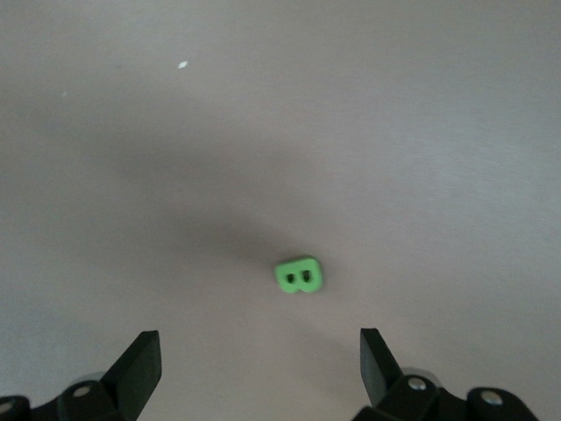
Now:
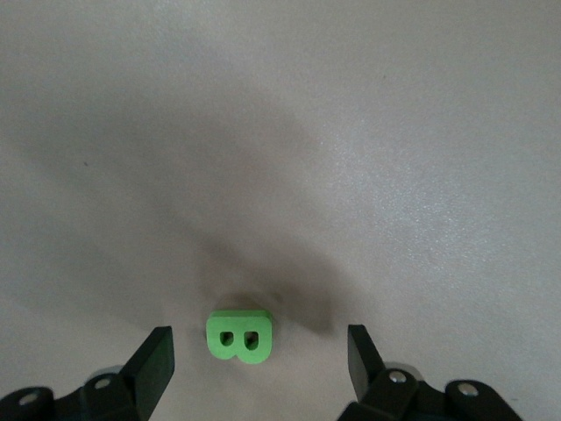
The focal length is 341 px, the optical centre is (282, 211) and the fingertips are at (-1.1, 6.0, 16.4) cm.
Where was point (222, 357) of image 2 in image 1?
[289, 291]
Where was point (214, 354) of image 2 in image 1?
[283, 290]
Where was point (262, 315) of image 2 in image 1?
[310, 258]
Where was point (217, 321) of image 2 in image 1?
[282, 267]
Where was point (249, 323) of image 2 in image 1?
[303, 265]
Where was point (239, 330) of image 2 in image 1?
[297, 271]
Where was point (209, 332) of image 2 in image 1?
[278, 276]
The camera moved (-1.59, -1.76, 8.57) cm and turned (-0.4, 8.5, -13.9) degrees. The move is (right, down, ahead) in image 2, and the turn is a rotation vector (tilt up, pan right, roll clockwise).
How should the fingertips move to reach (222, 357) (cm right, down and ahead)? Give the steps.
In image 1: (289, 291)
Lens distortion: small
Corrected for the turn = (289, 291) rotated by (0.4, -8.5, 13.9) degrees = (219, 283)
Parallax in y = 283 - 357 = -74 px
Pixels from centre = 283 - 211 = 72 px
Depth = (focal length * move down - pixels from centre * move ahead) / parallax = (341 * (-1.76) - 72 * 8.57) / (-74) = (-600.16 - 617.04) / (-74) = -1217.2 / (-74) = 16.4 cm
Right of the camera = (x - centre x) * depth / focal length = (222 - 282) * 16.4 / 341 = -2.9 cm
Down from the camera = (y - centre y) * depth / focal length = (357 - 211) * 16.4 / 341 = 7.0 cm
Offset = (right, down, depth) - fingertips = (-2.9, 7.0, 16.4) - (-1.1, 6.0, 16.4) = (-1.8, 1.0, 0.0) cm
If I closed now, would that point be between the fingertips? maybe
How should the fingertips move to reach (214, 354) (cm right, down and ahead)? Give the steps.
In image 1: (283, 290)
Lens distortion: small
Corrected for the turn = (283, 290) rotated by (0.4, -8.5, 13.9) degrees = (213, 280)
Parallax in y = 280 - 354 = -74 px
Pixels from centre = 280 - 211 = 69 px
Depth = (focal length * move down - pixels from centre * move ahead) / parallax = (341 * (-1.76) - 69 * 8.57) / (-74) = (-600.16 - 591.33) / (-74) = -1191.49 / (-74) = 16.1 cm
Right of the camera = (x - centre x) * depth / focal length = (214 - 282) * 16.1 / 341 = -3.2 cm
Down from the camera = (y - centre y) * depth / focal length = (354 - 211) * 16.1 / 341 = 6.8 cm
Offset = (right, down, depth) - fingertips = (-3.2, 6.8, 16.1) - (-1.1, 6.0, 16.4) = (-2.1, 0.8, -0.3) cm
If I closed now, would that point be between the fingertips? maybe
